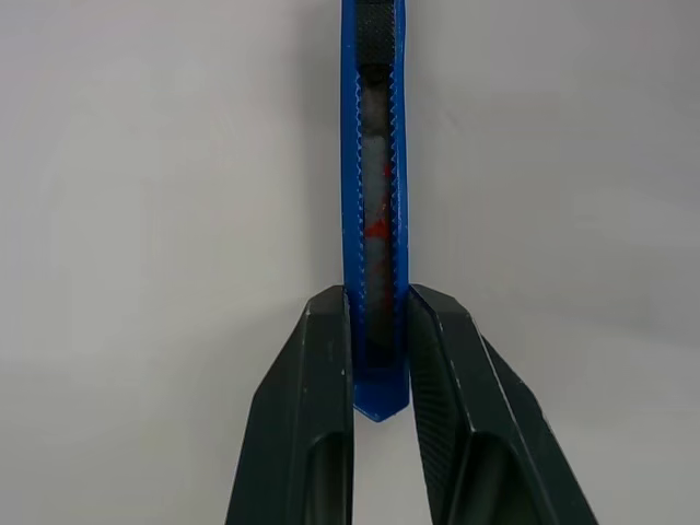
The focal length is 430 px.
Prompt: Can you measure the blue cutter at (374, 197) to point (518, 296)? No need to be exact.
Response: 40 mm

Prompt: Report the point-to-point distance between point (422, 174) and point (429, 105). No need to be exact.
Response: 16 mm

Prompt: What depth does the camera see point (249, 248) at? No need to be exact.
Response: 105 mm

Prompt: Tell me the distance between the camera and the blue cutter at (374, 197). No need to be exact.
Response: 94 mm

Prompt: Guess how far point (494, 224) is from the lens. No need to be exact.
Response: 99 mm

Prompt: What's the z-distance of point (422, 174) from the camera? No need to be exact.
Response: 100 mm

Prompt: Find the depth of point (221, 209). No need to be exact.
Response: 107 mm

